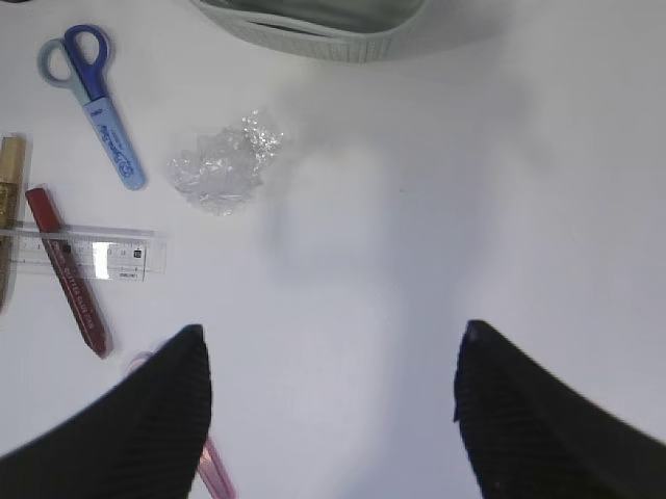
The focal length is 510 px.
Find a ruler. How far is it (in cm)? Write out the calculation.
Pixel: (109, 255)
Edge pixels: (81, 274), (83, 230)
Span in the image = √((83 − 81)² + (274 − 230)²) = 44 px
Real span ≈ 3.2 cm
Depth = focal length × real span ÷ span in the image = 510 × 3.2 ÷ 44 = 37.1 cm
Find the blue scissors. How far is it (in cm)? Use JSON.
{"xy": [84, 82], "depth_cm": 36.6}
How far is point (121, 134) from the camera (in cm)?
36.5
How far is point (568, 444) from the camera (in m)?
0.071
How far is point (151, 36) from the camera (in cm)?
37.0
